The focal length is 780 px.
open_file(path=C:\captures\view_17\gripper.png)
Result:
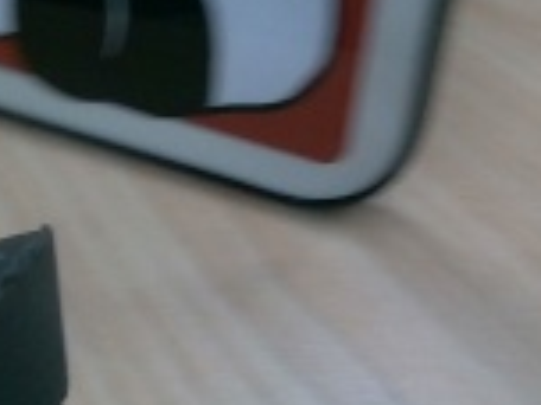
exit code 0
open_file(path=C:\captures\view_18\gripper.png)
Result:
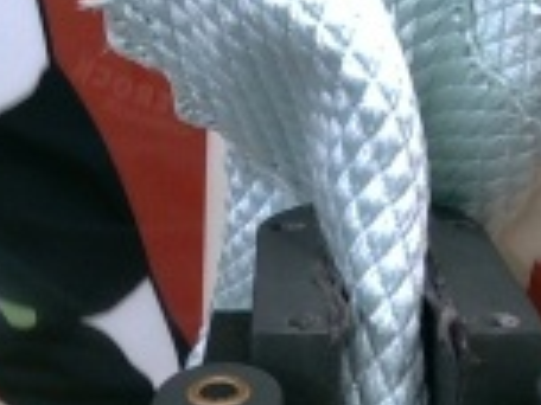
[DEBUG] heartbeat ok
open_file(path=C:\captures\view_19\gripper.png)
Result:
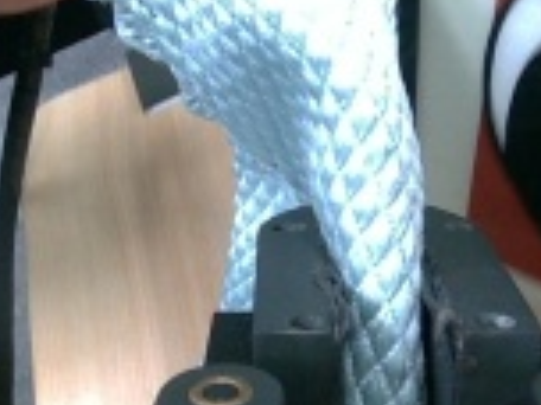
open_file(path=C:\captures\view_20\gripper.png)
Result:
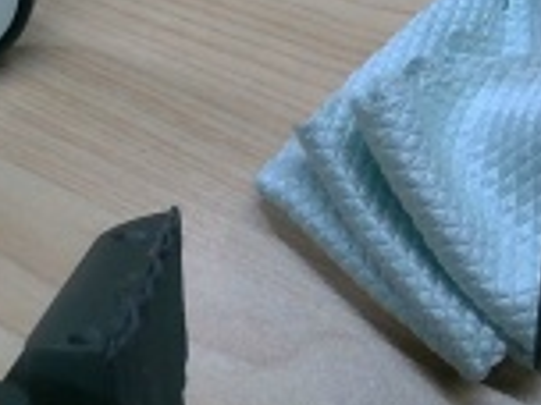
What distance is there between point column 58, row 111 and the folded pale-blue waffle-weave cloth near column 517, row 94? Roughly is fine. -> 10 centimetres
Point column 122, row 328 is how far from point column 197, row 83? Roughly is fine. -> 11 centimetres
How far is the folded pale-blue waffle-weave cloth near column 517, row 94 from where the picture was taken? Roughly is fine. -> 15 centimetres
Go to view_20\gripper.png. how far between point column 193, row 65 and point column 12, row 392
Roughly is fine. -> 12 centimetres
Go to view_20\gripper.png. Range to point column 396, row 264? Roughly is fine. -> 13 centimetres
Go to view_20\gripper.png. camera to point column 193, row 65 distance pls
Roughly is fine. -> 18 centimetres
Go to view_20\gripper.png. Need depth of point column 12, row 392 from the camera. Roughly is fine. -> 7 centimetres
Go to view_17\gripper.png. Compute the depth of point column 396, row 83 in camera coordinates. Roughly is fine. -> 16 centimetres
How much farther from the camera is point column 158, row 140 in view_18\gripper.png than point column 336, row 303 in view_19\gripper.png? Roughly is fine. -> 5 centimetres
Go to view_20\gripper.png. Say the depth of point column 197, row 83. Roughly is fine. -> 18 centimetres
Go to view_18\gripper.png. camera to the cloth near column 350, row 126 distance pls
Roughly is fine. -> 8 centimetres
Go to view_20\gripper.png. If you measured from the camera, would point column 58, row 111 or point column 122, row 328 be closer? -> point column 122, row 328
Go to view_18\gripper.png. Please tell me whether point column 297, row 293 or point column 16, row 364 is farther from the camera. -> point column 16, row 364
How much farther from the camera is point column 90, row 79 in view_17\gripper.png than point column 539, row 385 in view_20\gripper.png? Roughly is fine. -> 5 centimetres
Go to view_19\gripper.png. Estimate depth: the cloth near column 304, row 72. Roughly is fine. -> 9 centimetres
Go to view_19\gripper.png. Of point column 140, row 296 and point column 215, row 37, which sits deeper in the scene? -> point column 140, row 296
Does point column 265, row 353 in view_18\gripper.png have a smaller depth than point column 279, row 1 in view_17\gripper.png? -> yes
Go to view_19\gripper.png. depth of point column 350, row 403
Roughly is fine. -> 8 centimetres
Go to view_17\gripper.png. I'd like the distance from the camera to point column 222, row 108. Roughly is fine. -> 17 centimetres
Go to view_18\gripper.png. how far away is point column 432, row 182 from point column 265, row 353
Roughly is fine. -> 3 centimetres
